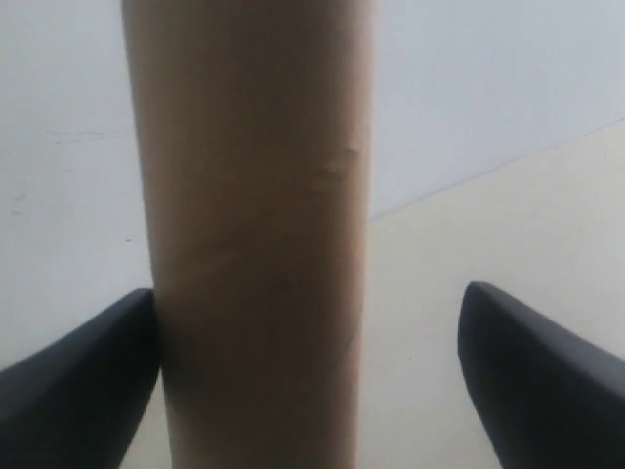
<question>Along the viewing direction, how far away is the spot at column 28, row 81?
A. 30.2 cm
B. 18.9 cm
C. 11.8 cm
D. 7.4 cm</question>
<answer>A</answer>
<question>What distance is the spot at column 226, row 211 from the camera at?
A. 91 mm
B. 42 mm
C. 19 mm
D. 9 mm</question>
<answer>A</answer>
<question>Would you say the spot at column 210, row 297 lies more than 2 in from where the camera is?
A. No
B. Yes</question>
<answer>B</answer>
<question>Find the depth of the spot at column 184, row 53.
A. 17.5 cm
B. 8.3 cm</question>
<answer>B</answer>
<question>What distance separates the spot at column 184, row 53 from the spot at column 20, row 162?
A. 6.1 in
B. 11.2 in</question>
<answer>B</answer>
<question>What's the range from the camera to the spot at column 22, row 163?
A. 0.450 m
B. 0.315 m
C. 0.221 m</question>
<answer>B</answer>
